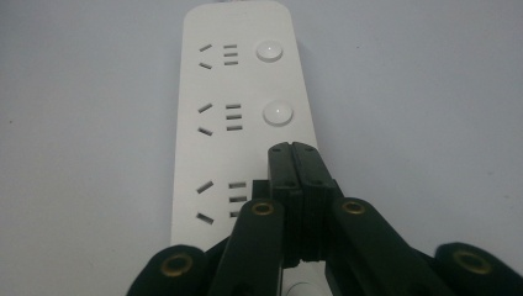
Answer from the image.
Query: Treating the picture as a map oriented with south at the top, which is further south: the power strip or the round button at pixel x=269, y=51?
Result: the round button
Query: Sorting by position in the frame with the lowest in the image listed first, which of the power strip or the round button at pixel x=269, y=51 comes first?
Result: the power strip
